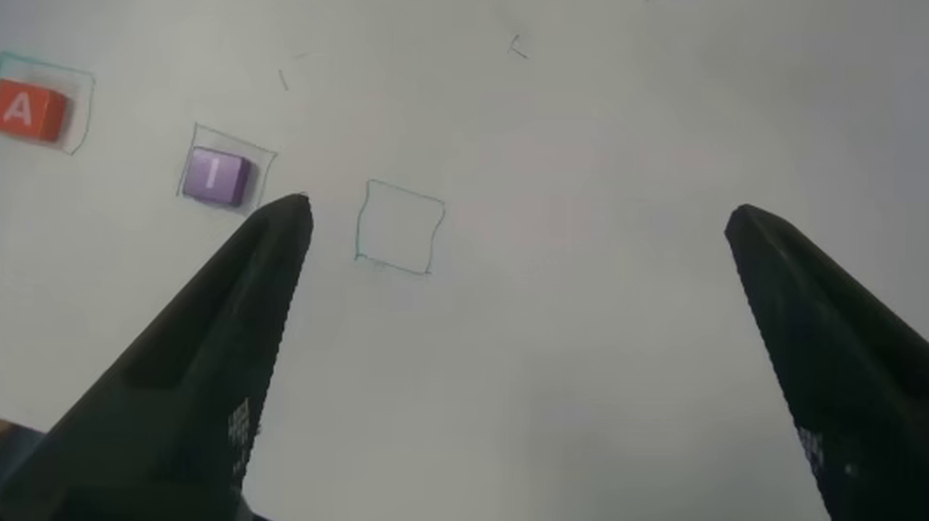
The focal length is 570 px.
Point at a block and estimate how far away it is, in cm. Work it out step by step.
Position in the image: (28, 105)
Opposite edges: (21, 137), (33, 86)
Size in the image = sqrt((33 - 21)**2 + (137 - 86)**2) = 52 px
Physical size ~ 3.0 cm
Distance = focal length * physical size / size in the image = 570 * 3.0 / 52 = 32.9 cm
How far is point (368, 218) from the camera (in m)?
0.35
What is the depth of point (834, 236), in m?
0.37
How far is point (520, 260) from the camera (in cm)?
35.4
